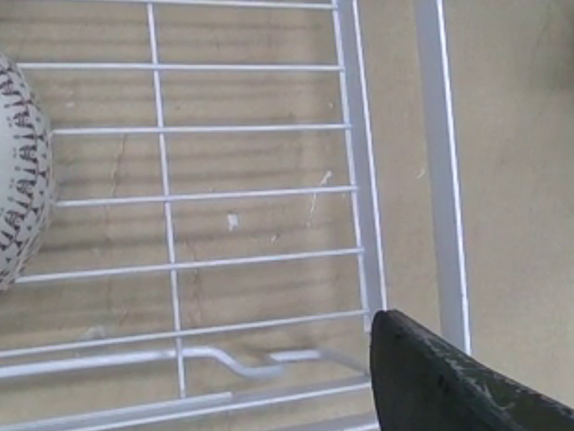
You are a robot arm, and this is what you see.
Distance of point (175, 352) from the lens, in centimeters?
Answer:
Roughly 32.7 centimeters.
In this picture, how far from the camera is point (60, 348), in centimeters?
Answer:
Roughly 30.4 centimeters.
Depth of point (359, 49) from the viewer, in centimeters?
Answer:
Roughly 35.1 centimeters.
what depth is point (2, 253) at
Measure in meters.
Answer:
Roughly 0.223 meters.
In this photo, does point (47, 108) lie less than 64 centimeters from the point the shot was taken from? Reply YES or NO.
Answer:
YES.
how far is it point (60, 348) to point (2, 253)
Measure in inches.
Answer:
Roughly 3.7 inches.
